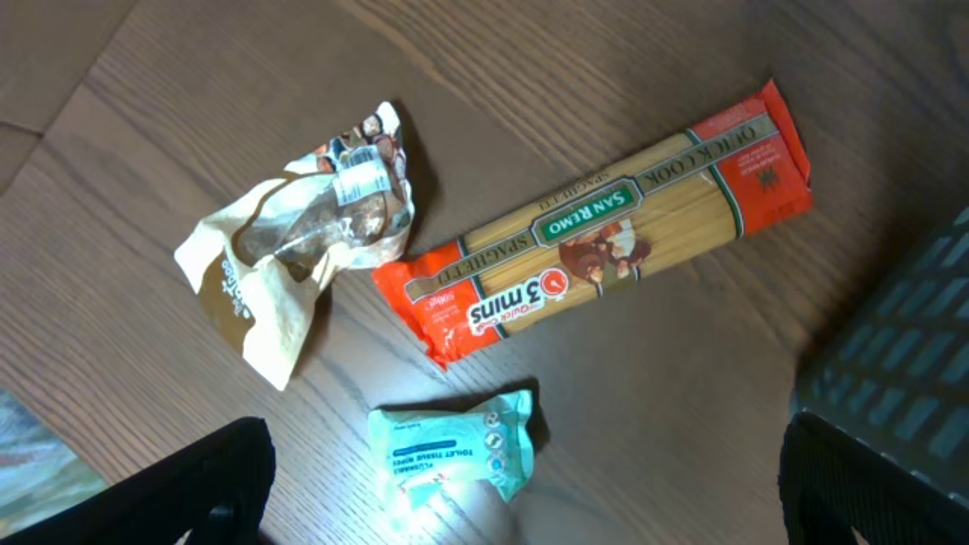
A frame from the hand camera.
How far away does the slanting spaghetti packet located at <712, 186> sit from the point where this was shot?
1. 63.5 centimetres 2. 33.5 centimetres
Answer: 2.
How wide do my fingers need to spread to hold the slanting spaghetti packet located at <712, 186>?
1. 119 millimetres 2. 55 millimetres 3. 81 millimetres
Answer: 3.
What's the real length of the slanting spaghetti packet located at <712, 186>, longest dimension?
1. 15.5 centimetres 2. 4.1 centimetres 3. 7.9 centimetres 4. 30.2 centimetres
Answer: 4.
